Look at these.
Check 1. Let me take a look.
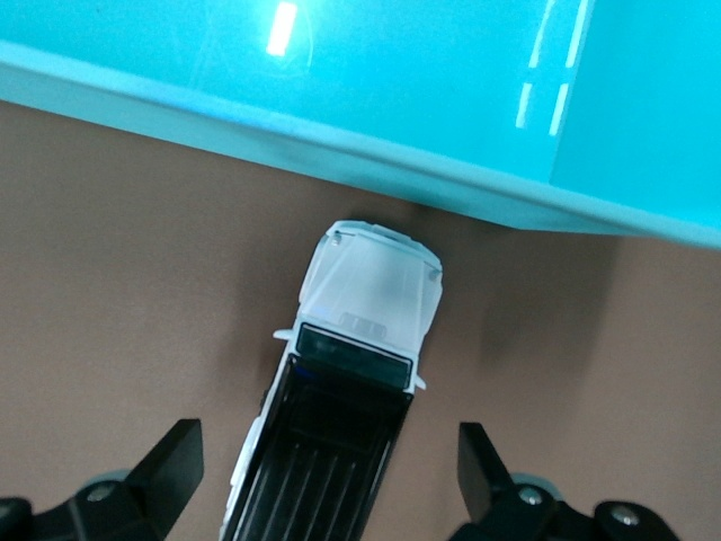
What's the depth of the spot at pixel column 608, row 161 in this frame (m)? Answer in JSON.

{"result_m": 0.16}

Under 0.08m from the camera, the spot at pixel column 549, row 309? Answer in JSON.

{"result": false}

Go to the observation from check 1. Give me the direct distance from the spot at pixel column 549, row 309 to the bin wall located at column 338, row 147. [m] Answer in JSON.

{"result_m": 0.14}

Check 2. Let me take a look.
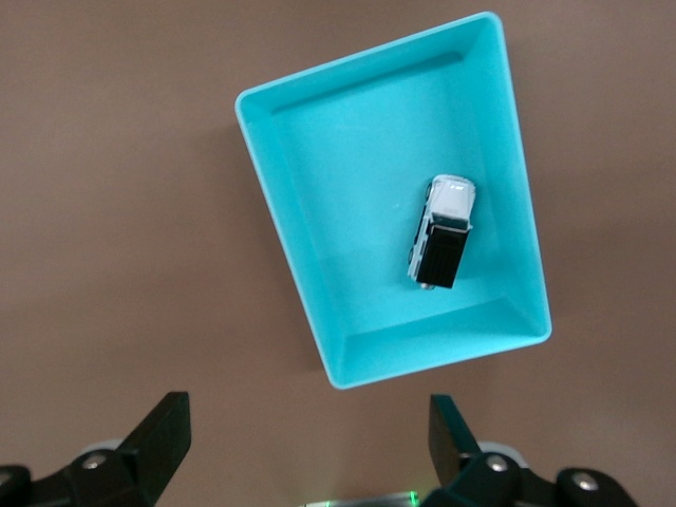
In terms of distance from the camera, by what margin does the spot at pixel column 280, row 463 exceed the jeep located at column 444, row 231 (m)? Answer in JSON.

{"result_m": 0.16}

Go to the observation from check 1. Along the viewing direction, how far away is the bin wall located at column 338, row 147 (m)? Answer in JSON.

{"result_m": 0.09}

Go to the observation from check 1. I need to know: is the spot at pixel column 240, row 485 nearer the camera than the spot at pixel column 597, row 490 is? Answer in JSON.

{"result": true}

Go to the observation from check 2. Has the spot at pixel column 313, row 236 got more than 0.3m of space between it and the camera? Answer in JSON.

{"result": true}

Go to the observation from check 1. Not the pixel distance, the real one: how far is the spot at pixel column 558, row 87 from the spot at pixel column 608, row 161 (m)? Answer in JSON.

{"result_m": 0.05}

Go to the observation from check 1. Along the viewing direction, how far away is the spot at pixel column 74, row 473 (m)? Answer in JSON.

{"result_m": 0.18}

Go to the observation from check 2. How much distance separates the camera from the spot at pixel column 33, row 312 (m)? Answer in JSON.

{"result_m": 0.55}

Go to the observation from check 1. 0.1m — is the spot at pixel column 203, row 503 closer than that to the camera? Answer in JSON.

{"result": false}

